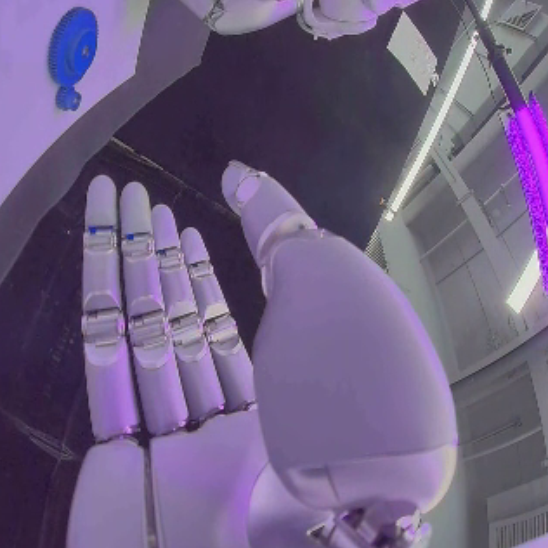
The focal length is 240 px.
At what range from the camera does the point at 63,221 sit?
21.81 inches

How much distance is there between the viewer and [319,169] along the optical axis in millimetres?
943

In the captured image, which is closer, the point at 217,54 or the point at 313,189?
the point at 217,54

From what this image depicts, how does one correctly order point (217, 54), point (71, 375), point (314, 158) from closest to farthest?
point (71, 375)
point (217, 54)
point (314, 158)

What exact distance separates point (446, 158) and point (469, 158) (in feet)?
1.511

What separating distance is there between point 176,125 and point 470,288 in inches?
111.41

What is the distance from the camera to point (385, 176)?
102.4 centimetres

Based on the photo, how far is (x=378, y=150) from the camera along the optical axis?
96.3 centimetres

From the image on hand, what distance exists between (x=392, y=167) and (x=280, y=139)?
57.9 cm

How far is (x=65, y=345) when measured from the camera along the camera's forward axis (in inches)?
19.85

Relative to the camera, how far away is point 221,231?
916mm

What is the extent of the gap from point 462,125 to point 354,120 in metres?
2.886

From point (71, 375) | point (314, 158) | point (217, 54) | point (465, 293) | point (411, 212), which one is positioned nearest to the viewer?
point (71, 375)

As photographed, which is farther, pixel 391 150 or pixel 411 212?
pixel 411 212

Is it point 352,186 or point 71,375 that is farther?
point 352,186

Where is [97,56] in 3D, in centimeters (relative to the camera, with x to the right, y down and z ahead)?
(-19.3, -19.2, 16.9)

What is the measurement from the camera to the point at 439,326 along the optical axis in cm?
217.4

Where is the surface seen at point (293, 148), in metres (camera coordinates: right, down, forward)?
(0.081, -0.405, 0.887)

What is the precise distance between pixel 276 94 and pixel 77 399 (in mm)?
1053

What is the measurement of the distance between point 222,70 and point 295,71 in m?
0.274

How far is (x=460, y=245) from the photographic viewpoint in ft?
7.254

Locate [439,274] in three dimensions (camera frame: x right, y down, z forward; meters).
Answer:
(2.027, 0.014, 2.448)

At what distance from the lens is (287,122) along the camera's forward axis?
83.7 cm
